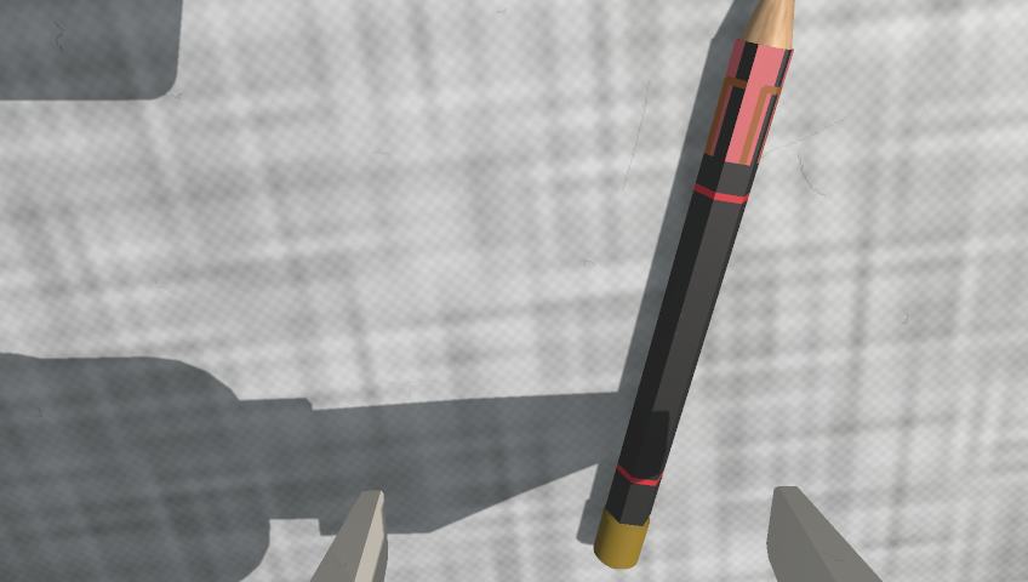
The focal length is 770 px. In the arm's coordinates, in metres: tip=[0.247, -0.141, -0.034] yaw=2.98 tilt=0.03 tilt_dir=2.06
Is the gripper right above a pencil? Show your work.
Pencil: pixel (697, 274)
Where the gripper would land: (560, 404)
Offset right in the picture ≈ 0.023 m
Offset up in the picture ≈ 0.033 m
Picture right, in the arm's axes = (cos(yaw), sin(yaw)) = (cos(2.98), sin(2.98)) = (-0.987, 0.161)
Picture up, in the arm's axes = (-sin(yaw), cos(yaw)) = (-0.161, -0.987)
Move = offset right × picture right + offset up × picture up = 0.023 × (-0.987, 0.161) + 0.033 × (-0.161, -0.987) = (-0.028, -0.029) m
Goal = tip + move = (0.247, -0.141) + (-0.028, -0.029) = (0.219, -0.170) m
Distance to move = √((-0.028)² + (-0.029)²) = 0.040 m
Lined up (within 0.02 m)? 0.040 ≥ 0.02, so no
